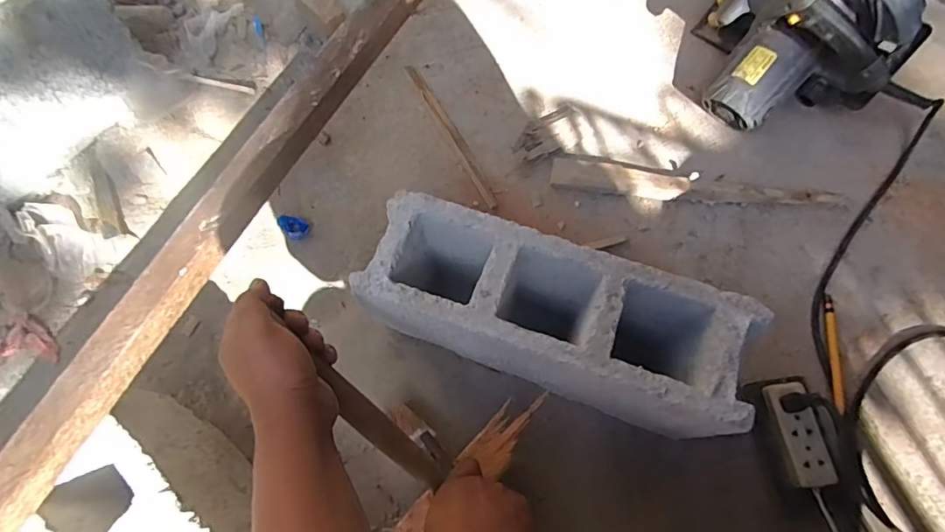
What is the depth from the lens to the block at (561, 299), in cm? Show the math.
Opposite edges: (348, 278), (755, 408)
Actual size parallel to the image plane ≈ 47.8 cm
Apparent size = √((755 - 348)² + (408 - 278)²) = 427 px
Focal length ≈ 510 px
Distance from the camera = focal length · actual size / apparent size = 510 · 47.8 / 427 = 57.1 cm
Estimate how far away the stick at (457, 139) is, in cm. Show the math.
Opposite edges: (409, 65), (497, 208)
Actual size parallel to the image plane ≈ 25.6 cm
Apparent size = √((497 - 409)² + (208 - 65)²) = 168 px
Distance from the camera = focal length · actual size / apparent size = 510 · 25.6 / 168 = 77.7 cm
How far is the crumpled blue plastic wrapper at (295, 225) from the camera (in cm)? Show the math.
Opposite edges: (278, 225), (310, 225)
Actual size parallel to the image plane ≈ 4.6 cm
Apparent size = 310 - 278 = 32 px
Distance from the camera = focal length · actual size / apparent size = 510 · 4.6 / 32 = 73.3 cm
